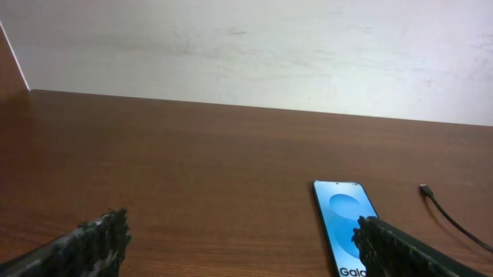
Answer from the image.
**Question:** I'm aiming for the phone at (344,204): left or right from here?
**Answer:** The phone at (344,204)? right.

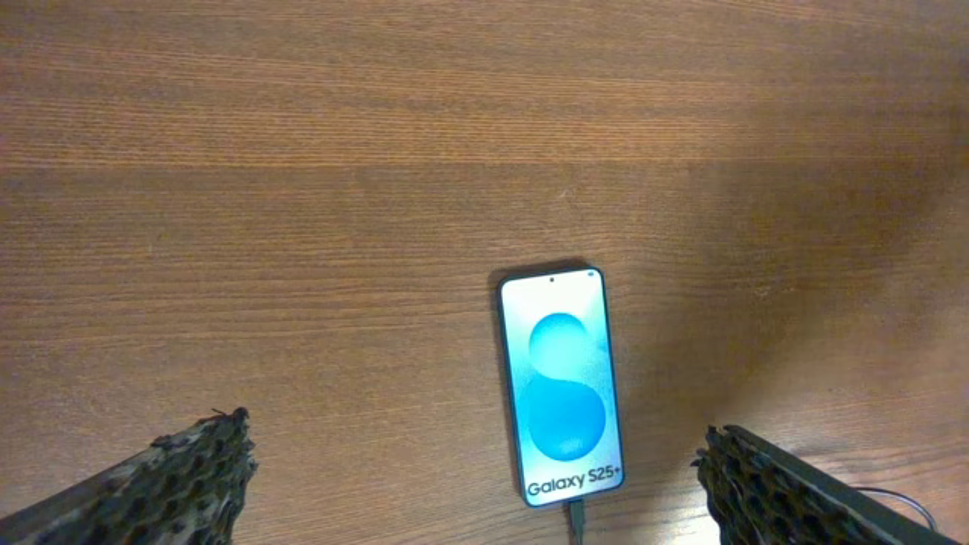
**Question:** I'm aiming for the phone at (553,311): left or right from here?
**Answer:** The phone at (553,311)? right.

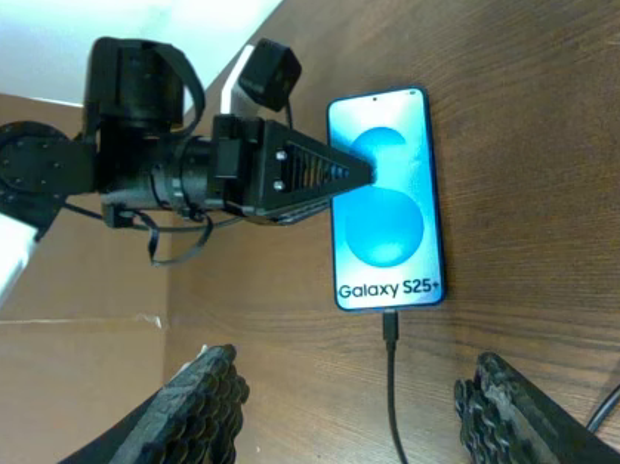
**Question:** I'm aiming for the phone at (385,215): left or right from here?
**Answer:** The phone at (385,215)? right.

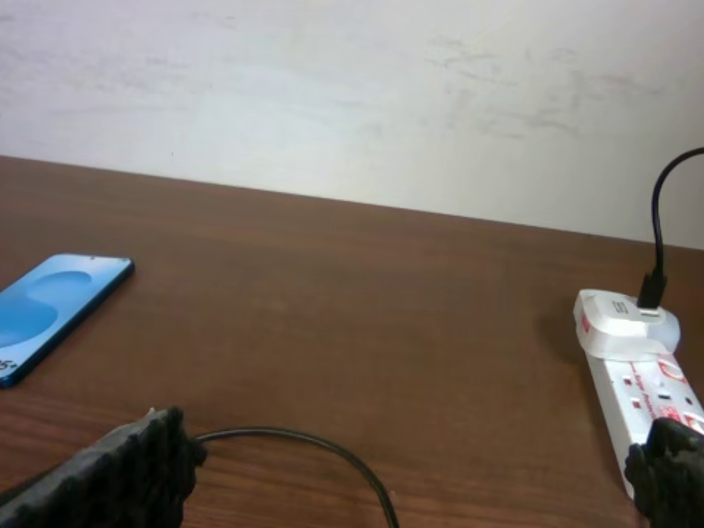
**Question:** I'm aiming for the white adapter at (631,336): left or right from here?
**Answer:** The white adapter at (631,336)? right.

